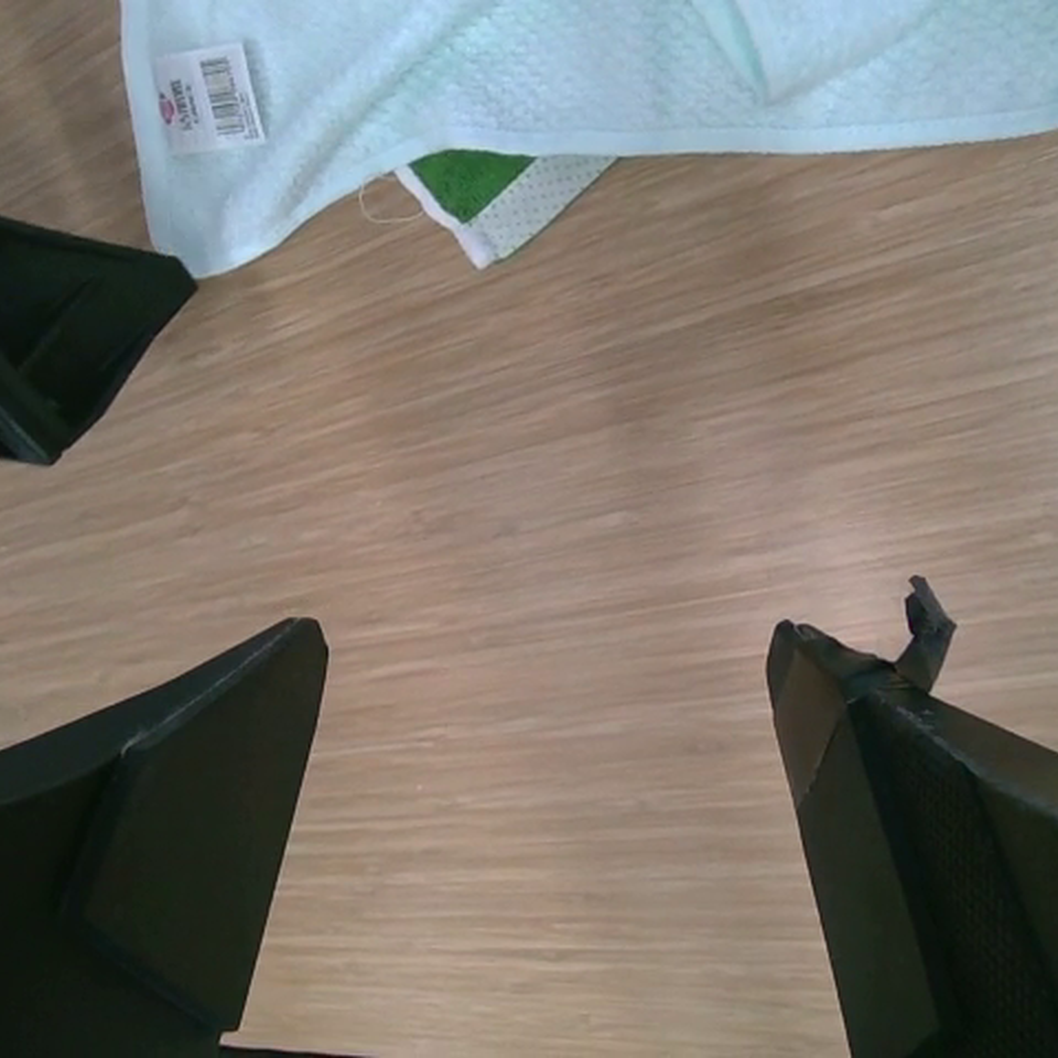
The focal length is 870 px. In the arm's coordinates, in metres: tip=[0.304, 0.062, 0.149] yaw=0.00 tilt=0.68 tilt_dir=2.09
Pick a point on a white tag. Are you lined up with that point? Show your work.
White tag: at (210, 111)
Spot straight below the gripper: (709, 469)
Error right in the picture ≈ -0.173 m
Error up in the picture ≈ 0.109 m
Picture right, in the arm's axes = (cos(yaw), sin(yaw)) = (cos(0.00), sin(0.00)) = (1.000, 0.000)
Picture up, in the arm's axes = (-sin(yaw), cos(yaw)) = (0.000, 1.000)
Move = error right × picture right + error up × picture up = -0.173 × (1.000, 0.000) + 0.109 × (0.000, 1.000) = (-0.173, 0.109) m
Target = tip + move = (0.304, 0.062) + (-0.173, 0.109) = (0.131, 0.171) m
Distance to move = √((-0.173)² + 0.109²) = 0.204 m
Lined up (within 0.02 m)? 0.204 ≥ 0.02, so no
